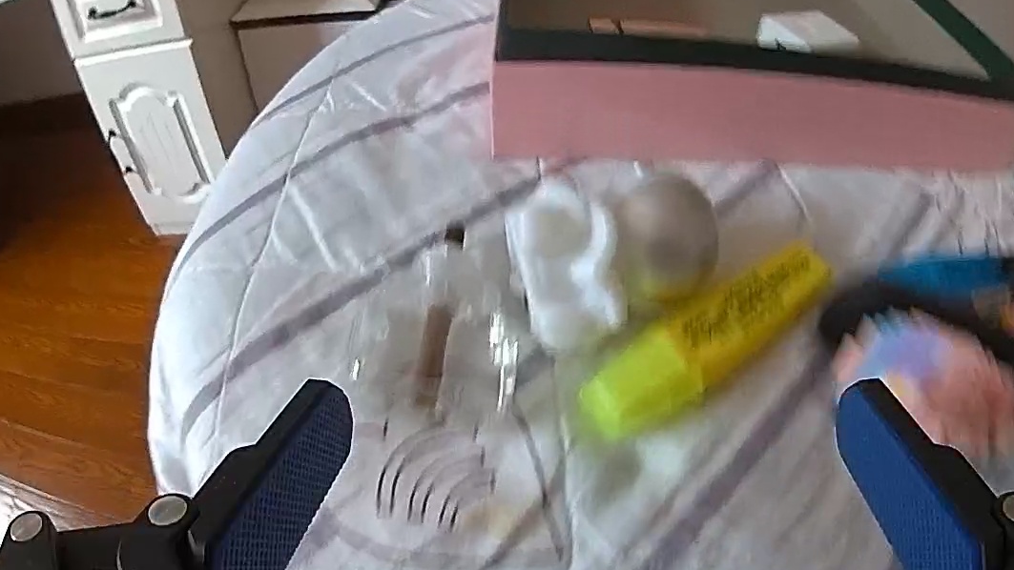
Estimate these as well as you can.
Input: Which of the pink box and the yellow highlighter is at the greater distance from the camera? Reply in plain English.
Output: It would be the pink box.
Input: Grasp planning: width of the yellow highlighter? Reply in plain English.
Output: About 2.6 centimetres.
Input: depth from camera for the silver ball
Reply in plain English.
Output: Approximately 17.4 centimetres.
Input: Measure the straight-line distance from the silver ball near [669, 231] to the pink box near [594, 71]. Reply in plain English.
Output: Roughly 7.8 centimetres.
